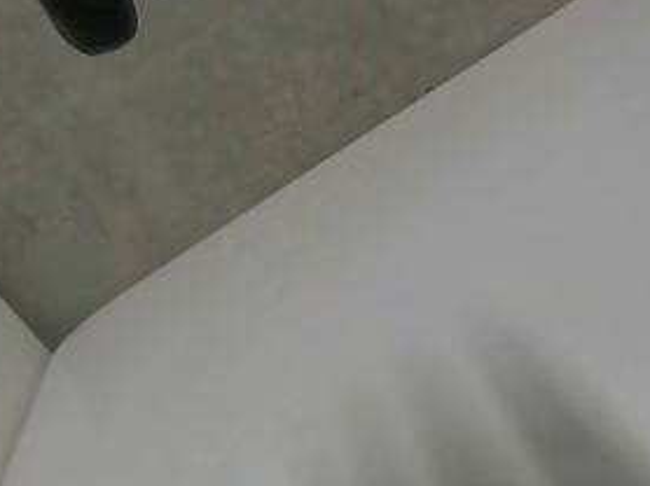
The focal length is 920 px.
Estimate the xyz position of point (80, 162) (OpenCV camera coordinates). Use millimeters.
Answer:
(-168, -56, 669)

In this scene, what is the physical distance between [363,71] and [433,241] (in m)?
0.260

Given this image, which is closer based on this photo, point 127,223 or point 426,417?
point 426,417

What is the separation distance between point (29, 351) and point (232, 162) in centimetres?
19.0

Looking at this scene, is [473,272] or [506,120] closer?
[473,272]

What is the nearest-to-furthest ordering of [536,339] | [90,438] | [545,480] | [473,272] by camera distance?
[545,480] < [536,339] < [473,272] < [90,438]

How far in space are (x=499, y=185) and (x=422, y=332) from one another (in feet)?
0.385

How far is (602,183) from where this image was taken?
0.385 m

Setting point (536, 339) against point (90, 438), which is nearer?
point (536, 339)

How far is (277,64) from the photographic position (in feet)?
2.167

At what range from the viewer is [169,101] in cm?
66.2

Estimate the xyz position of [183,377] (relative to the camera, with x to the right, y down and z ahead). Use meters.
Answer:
(-0.071, 0.069, 0.486)

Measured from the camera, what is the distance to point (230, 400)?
0.424m

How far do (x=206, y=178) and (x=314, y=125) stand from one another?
87 mm

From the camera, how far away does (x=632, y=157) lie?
0.388 m

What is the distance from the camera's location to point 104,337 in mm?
630

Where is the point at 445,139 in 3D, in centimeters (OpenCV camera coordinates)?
(7.5, -6.4, 56.5)

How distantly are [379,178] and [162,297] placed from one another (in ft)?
0.553

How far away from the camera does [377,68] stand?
668 millimetres

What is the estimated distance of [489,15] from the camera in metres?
0.664

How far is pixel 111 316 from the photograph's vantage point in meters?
0.666

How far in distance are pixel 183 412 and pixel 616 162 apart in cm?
23.3

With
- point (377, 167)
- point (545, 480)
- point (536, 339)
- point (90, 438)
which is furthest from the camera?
point (377, 167)
